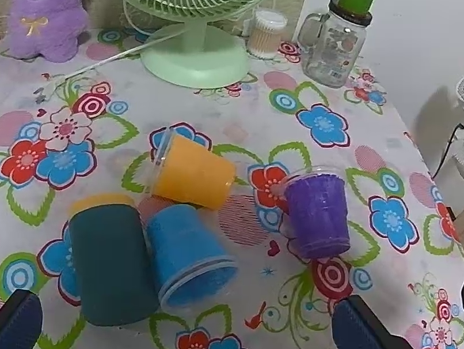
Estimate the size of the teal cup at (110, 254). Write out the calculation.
Physical size ≈ 10.6 cm
Edge pixels: (101, 204), (123, 325)
Apparent size = √((123 − 101)² + (325 − 204)²) = 123 px
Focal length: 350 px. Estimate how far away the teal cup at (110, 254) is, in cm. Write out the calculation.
Depth = focal length × physical size / apparent size = 350 × 10.6 / 123 = 30.2 cm
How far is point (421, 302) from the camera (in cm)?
33.4
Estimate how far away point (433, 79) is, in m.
0.70
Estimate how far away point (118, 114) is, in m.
0.46
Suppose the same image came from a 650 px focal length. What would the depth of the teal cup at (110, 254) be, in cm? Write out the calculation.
Depth = focal length × physical size / apparent size = 650 × 10.6 / 123 = 56.0 cm
